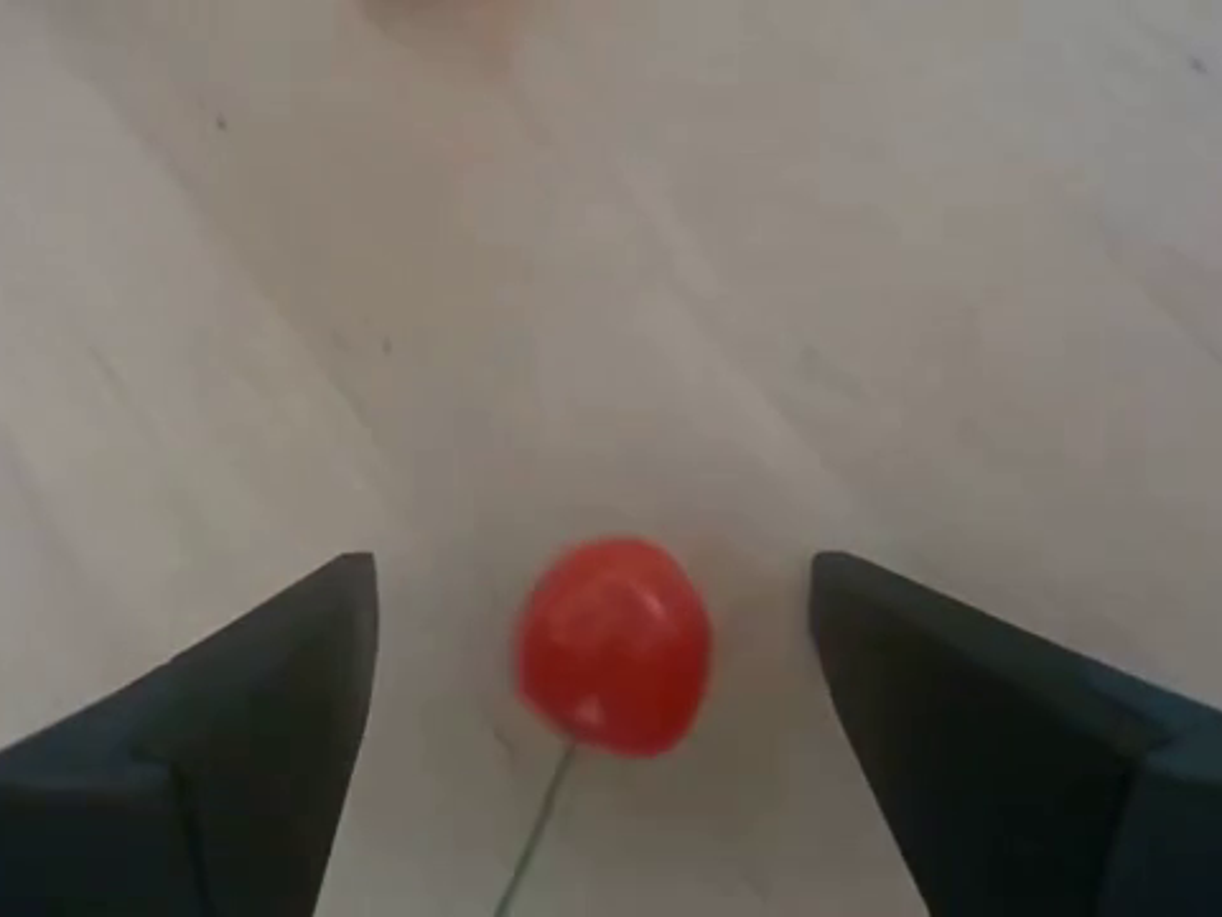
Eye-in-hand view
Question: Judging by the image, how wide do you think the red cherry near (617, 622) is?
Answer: Probably around 0.024 metres.

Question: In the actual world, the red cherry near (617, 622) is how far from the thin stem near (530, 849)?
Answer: It comes to 0.038 metres.

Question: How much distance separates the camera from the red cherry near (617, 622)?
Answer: I'd say 0.099 metres.

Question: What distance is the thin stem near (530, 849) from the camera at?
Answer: Around 0.113 metres.

